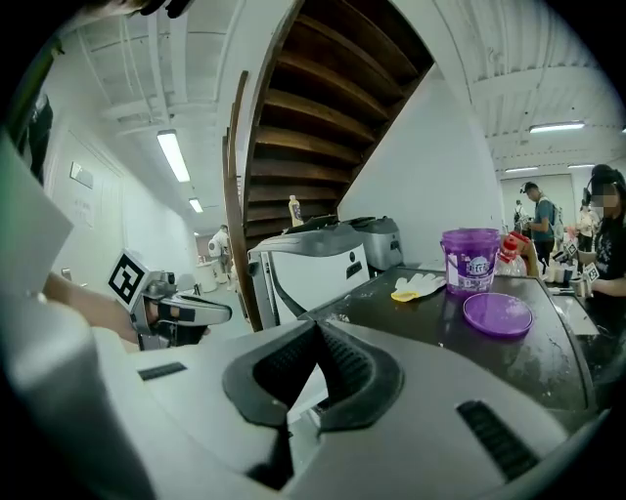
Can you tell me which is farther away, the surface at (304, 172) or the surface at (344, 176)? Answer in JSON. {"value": "surface at (344, 176)"}
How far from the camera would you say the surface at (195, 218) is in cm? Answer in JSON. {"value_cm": 340}
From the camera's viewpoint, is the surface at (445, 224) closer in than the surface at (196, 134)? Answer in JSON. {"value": true}
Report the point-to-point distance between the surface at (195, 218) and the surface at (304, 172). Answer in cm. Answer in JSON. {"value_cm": 382}
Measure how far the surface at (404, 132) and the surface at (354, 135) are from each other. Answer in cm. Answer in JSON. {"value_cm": 50}
